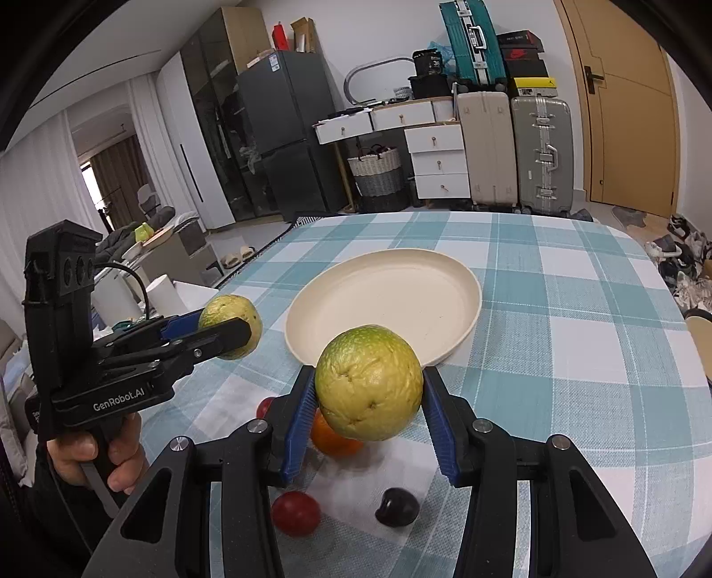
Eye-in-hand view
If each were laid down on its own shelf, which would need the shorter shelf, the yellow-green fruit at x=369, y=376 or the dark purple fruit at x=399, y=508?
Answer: the dark purple fruit
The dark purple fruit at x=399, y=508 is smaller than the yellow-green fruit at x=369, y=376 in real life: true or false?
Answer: true
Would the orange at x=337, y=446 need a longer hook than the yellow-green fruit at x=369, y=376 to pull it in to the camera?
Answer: yes
